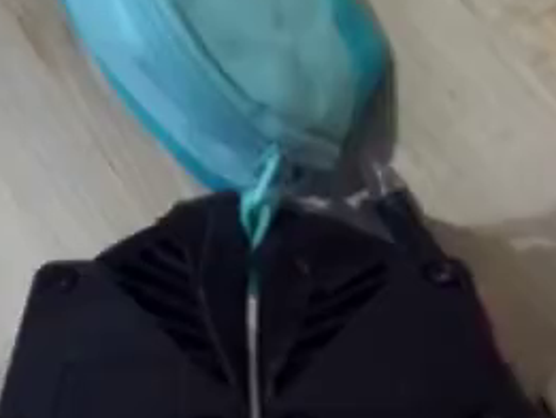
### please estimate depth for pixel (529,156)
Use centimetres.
23.7 centimetres

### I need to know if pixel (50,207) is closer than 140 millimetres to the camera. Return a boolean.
False

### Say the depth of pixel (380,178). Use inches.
10.0 inches

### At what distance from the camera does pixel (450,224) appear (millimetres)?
247 millimetres

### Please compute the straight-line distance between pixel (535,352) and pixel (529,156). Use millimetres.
59 millimetres

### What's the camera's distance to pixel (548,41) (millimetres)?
233 millimetres

